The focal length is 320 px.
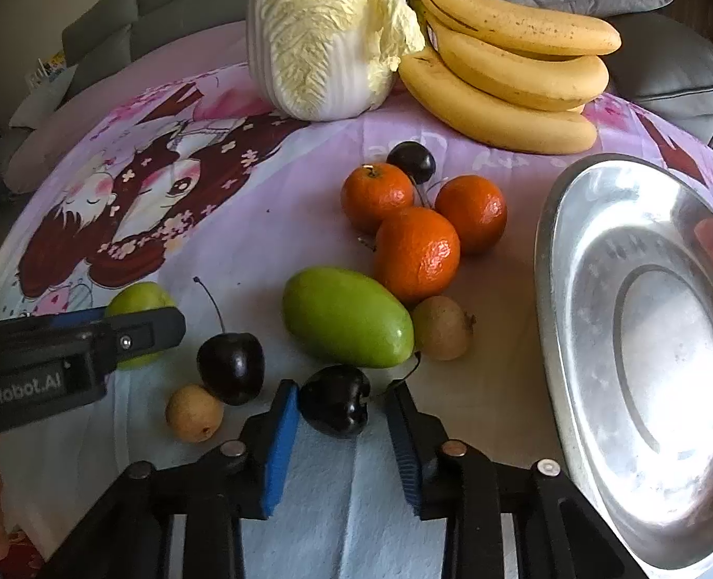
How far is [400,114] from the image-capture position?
0.215 m

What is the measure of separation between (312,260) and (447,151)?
11.6cm

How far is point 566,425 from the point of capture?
7.9cm

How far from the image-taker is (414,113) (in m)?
0.214

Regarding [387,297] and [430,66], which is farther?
[430,66]

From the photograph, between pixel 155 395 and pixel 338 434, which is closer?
pixel 338 434

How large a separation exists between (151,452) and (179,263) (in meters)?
0.110

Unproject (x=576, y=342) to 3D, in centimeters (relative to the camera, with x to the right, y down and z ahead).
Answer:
(10.1, 2.3, 12.0)

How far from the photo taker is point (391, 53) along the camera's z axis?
0.142 metres

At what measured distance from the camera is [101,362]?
0.068 m

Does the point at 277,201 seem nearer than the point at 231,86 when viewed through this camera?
Yes

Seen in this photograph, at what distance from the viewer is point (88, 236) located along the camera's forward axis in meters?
0.203

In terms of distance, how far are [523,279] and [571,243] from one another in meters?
0.034

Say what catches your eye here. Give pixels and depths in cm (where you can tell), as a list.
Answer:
- steel plate [567,354]
- napa cabbage [323,26]
- dark cherry [333,400]: 10.6 cm

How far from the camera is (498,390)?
0.379ft

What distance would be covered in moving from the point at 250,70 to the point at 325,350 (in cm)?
20.9

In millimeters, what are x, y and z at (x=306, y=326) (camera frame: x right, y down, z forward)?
(-19, 14, 117)

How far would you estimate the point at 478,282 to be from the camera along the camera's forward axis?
0.464 ft
